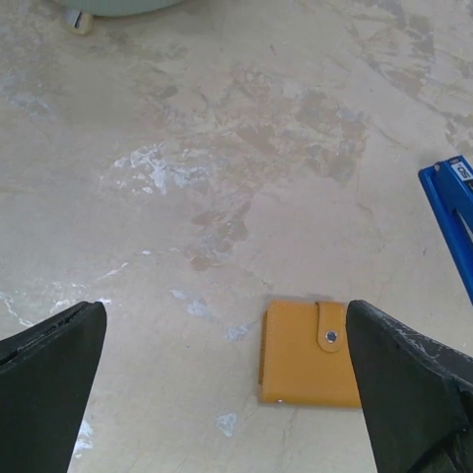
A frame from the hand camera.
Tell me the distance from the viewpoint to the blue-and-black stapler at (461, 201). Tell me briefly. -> Close to 372 mm.
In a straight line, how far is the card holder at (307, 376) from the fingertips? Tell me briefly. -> Something like 205 mm.
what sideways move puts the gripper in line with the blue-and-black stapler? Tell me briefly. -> Roughly 198 mm to the right for the blue-and-black stapler.
